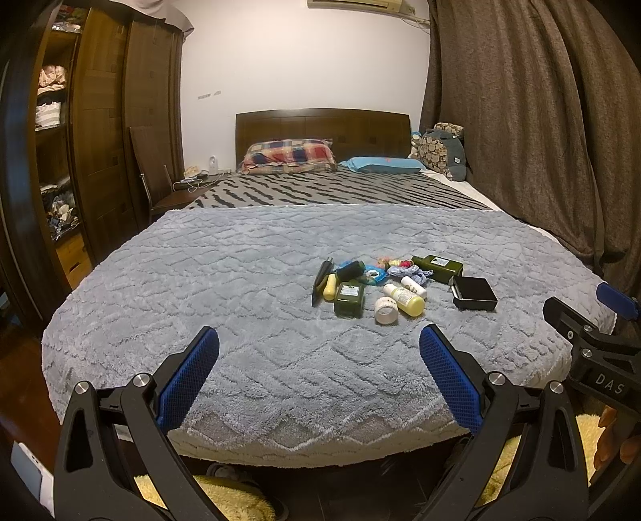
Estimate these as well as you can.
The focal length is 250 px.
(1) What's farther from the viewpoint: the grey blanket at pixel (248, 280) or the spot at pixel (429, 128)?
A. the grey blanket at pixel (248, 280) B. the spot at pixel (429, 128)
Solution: B
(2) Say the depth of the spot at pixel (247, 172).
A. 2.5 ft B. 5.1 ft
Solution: B
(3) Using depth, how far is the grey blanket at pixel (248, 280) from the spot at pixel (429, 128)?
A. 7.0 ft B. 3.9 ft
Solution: A
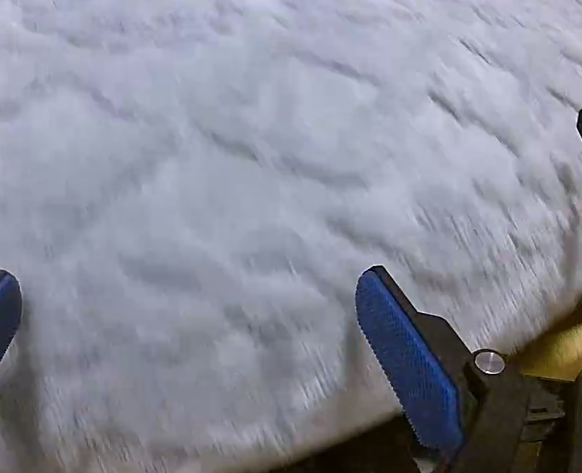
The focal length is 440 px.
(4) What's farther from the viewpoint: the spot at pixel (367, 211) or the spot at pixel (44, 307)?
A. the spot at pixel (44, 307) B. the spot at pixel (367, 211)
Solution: B
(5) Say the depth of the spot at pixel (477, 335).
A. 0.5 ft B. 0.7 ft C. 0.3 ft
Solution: A
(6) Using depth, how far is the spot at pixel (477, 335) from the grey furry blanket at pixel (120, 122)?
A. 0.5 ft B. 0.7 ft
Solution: A
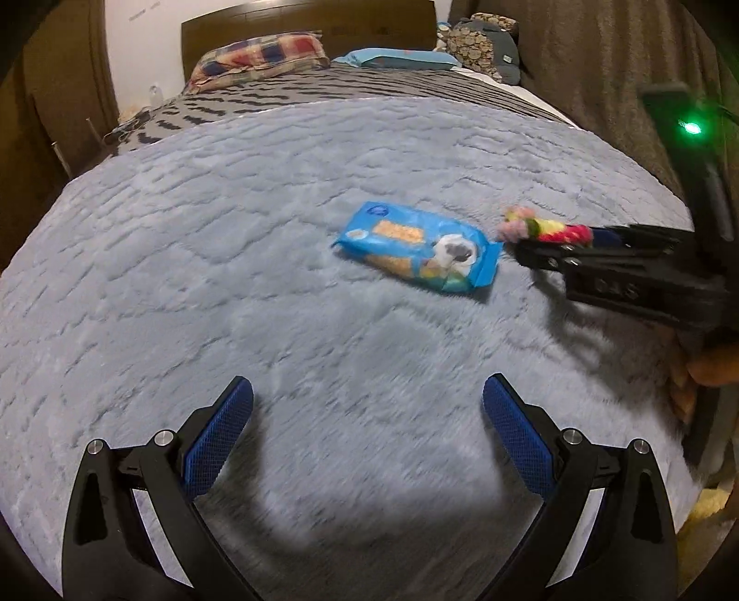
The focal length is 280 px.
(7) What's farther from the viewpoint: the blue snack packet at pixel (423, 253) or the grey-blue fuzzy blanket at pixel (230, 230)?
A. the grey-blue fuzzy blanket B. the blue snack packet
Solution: A
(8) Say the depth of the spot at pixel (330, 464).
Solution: 0.3 ft
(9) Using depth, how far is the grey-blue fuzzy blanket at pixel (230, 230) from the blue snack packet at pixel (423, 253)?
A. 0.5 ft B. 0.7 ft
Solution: A
